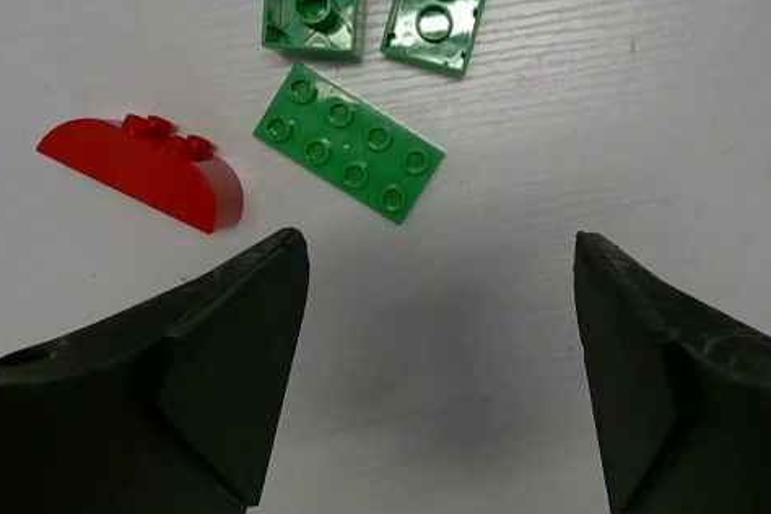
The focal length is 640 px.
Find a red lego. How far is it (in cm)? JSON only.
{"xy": [171, 171], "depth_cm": 21.1}
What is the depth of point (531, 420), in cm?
25.0
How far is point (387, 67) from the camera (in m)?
0.240
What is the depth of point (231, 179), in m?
0.234
